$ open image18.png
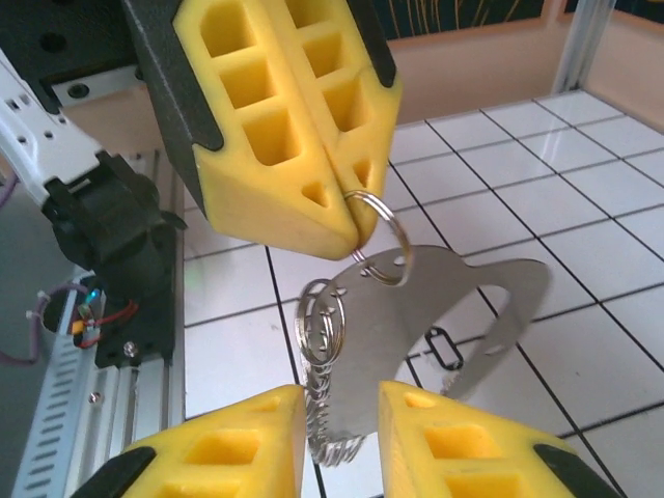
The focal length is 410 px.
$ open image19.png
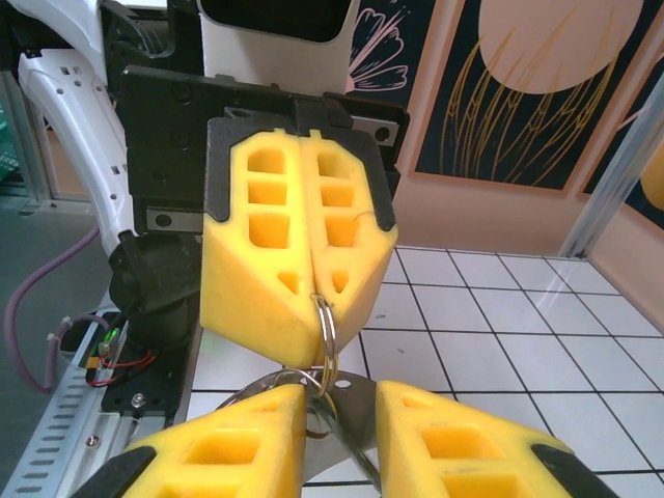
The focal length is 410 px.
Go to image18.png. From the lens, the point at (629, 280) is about 0.412 m away.
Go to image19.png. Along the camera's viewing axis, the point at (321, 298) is 0.092 m out.
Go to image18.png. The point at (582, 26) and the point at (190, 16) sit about 0.859 m from each other.
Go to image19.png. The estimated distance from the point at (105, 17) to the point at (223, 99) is 0.194 m.
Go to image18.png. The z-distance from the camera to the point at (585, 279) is 0.417 m.
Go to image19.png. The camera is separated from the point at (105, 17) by 0.256 m.
